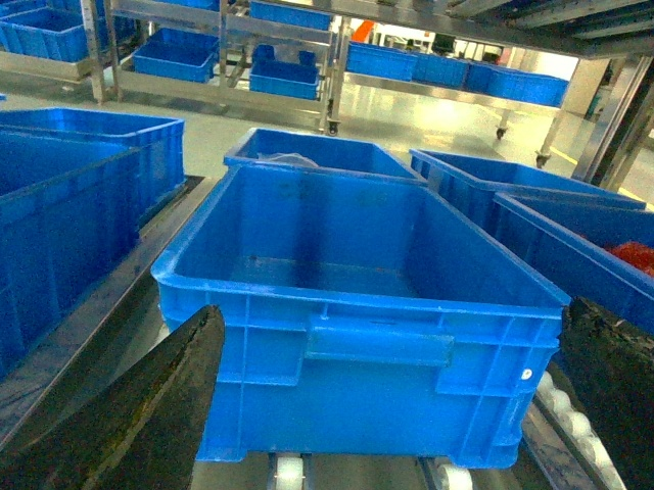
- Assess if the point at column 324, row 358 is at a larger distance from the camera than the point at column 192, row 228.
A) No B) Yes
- A
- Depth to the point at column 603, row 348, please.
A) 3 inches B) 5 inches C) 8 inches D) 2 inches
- A
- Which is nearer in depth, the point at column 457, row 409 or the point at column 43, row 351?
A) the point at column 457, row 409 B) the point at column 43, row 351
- A
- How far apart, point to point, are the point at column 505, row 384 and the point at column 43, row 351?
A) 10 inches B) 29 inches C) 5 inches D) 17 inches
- D
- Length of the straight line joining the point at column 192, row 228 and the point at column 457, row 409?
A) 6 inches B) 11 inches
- B
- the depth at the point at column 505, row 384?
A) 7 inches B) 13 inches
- B
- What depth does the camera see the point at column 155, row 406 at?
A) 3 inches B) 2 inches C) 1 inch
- A
